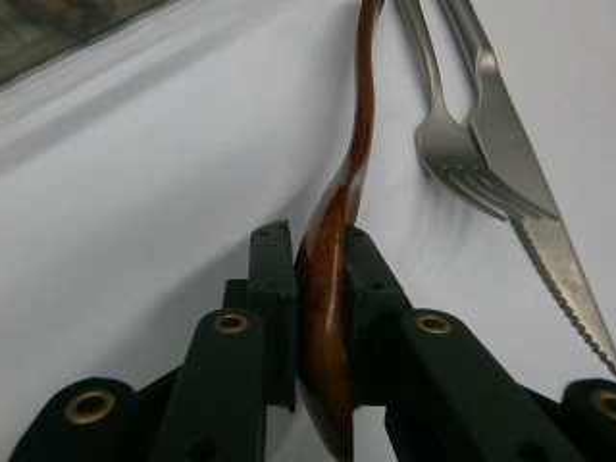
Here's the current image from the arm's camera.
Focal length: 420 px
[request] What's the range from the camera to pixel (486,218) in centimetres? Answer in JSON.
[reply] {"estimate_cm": 14.8}
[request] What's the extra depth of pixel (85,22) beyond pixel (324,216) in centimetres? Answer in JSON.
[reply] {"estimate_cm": 4.7}
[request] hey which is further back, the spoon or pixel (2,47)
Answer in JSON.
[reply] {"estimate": "pixel (2,47)"}
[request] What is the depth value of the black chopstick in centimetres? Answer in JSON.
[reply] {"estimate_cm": null}
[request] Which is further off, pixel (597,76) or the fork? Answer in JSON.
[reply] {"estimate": "pixel (597,76)"}
